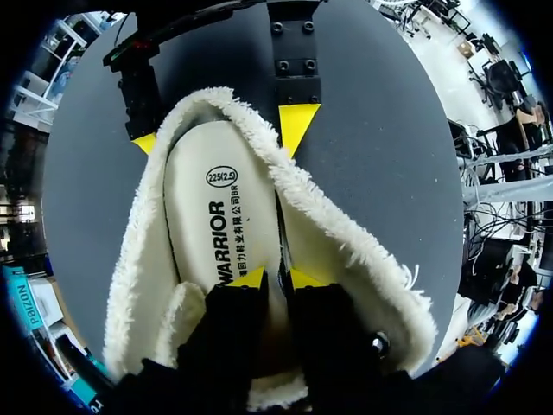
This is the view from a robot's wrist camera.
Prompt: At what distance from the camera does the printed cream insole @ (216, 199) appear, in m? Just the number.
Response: 0.09

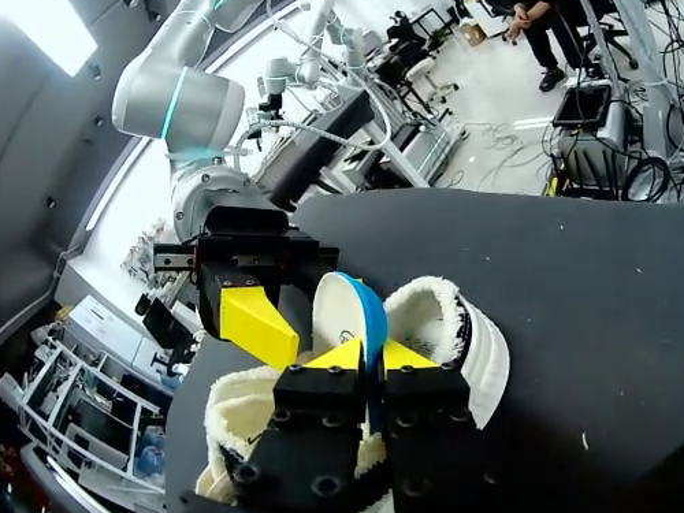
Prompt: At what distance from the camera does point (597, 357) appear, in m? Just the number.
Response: 0.09

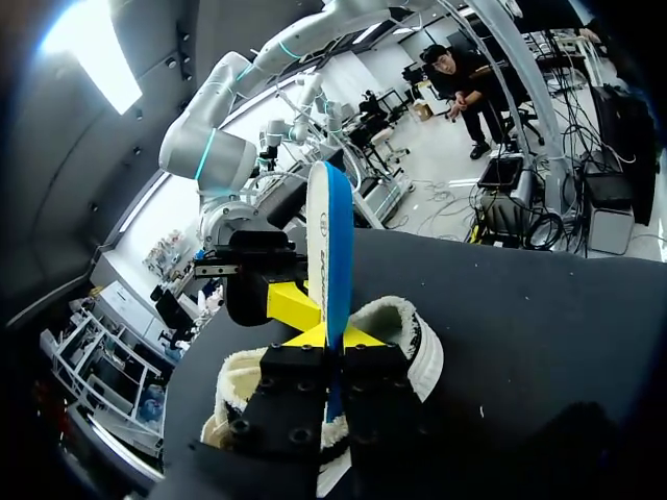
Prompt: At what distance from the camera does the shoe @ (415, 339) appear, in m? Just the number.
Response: 0.11

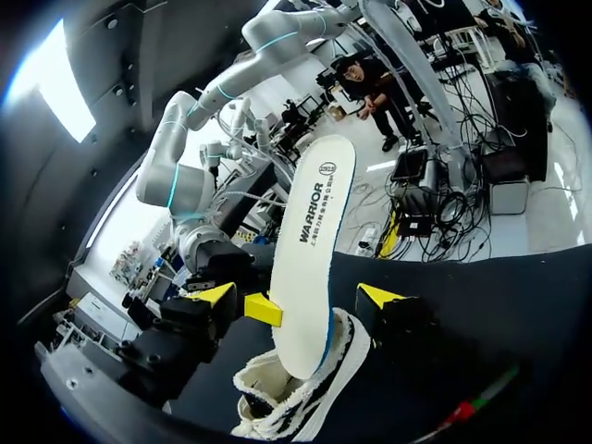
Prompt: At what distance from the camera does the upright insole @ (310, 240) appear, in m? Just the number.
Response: 0.15

